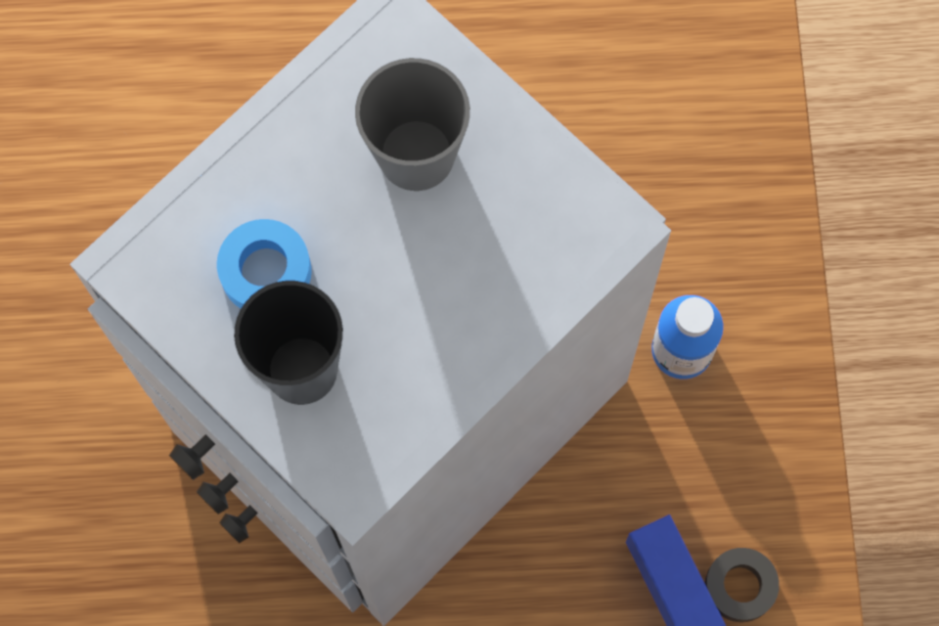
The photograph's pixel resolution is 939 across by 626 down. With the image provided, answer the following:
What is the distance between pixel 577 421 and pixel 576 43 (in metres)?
0.368

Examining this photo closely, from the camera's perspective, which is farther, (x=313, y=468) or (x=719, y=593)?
(x=719, y=593)

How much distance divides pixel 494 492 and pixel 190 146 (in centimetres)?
44.6

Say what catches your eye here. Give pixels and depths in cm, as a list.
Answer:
- bottle (687, 336): 163.0 cm

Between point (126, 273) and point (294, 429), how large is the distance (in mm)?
156

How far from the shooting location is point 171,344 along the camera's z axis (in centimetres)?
129.7

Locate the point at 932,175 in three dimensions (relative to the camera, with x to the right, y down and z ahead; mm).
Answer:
(574, -170, 2445)

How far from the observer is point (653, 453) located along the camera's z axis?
169.8 centimetres

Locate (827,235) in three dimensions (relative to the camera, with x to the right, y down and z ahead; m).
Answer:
(0.439, -0.095, 2.425)

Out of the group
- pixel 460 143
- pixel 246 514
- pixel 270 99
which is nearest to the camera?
pixel 460 143

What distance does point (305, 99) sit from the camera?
4.408 feet

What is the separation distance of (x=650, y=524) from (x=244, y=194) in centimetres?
50.0

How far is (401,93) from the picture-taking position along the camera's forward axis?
1298 mm

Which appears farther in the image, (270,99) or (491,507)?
(491,507)

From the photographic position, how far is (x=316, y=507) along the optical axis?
1.266 m

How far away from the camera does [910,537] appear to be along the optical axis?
232.1 centimetres

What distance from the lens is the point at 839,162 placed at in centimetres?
245.1

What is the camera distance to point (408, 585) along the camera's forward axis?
5.222 ft
